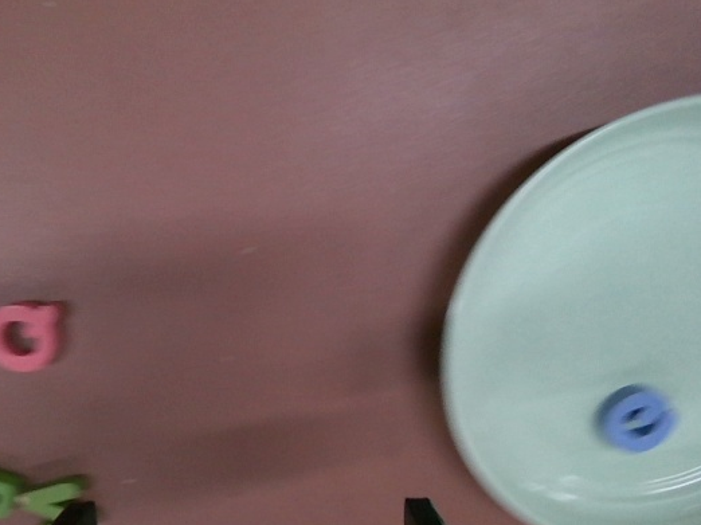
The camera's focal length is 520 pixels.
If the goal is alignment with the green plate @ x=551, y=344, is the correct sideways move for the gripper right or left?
right
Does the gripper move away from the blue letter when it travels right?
No
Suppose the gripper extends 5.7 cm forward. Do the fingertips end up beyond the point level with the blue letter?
No
